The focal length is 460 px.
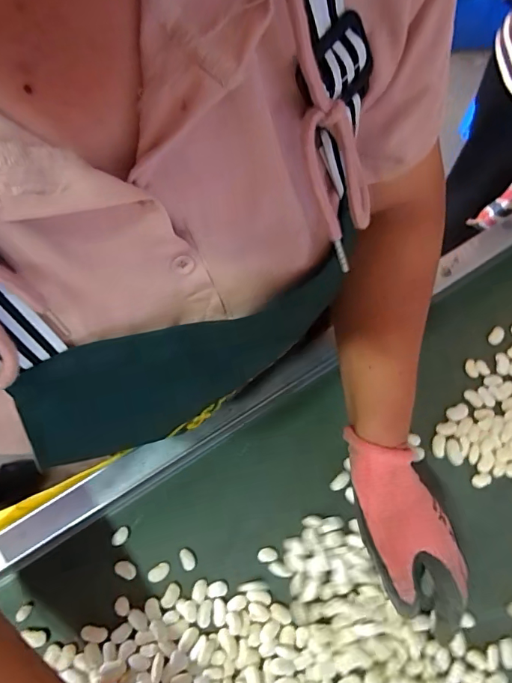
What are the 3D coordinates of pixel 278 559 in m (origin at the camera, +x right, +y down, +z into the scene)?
(0.021, 0.205, 0.434)

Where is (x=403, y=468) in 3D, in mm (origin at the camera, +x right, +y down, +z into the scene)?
(115, 98, 358)

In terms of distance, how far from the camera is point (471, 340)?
51.7cm

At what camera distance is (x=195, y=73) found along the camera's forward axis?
0.530 feet

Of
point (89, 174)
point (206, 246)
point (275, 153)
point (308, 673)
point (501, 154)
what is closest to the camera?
point (89, 174)

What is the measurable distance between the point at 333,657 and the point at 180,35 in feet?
1.523

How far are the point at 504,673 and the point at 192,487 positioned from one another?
321mm

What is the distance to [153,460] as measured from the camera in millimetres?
456

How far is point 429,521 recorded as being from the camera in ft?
1.163

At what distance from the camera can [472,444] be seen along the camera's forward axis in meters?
0.470

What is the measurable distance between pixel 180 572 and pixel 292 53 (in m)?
0.417

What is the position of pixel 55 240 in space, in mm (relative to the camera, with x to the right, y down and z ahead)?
(-83, -42, 191)

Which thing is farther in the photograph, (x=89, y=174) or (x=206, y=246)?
(x=206, y=246)

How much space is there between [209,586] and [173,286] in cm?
31.7

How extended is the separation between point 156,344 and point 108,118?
10.1 cm

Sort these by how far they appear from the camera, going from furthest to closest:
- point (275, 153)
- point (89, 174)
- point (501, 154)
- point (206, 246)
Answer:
1. point (501, 154)
2. point (206, 246)
3. point (275, 153)
4. point (89, 174)

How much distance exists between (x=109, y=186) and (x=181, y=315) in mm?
83

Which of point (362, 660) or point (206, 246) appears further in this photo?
point (362, 660)

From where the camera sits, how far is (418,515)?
1.152 ft

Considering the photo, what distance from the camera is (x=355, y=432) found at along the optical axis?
37.0cm

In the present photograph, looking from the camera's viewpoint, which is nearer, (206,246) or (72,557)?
(206,246)

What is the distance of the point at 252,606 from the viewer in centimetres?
41.8

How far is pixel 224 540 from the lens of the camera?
0.438 m
